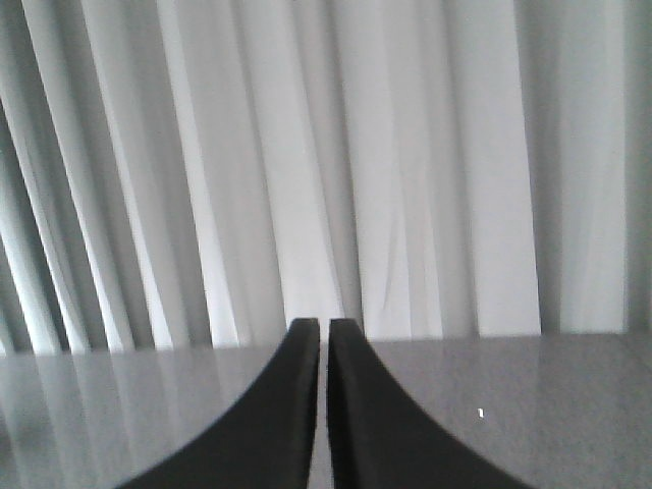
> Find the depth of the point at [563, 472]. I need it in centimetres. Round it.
51 cm
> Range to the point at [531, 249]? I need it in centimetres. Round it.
75 cm
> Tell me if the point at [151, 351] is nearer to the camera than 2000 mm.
yes
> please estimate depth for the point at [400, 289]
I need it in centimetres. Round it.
80 cm
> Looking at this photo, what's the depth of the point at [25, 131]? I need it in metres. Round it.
0.82 m
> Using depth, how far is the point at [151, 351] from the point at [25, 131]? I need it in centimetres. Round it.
42 cm
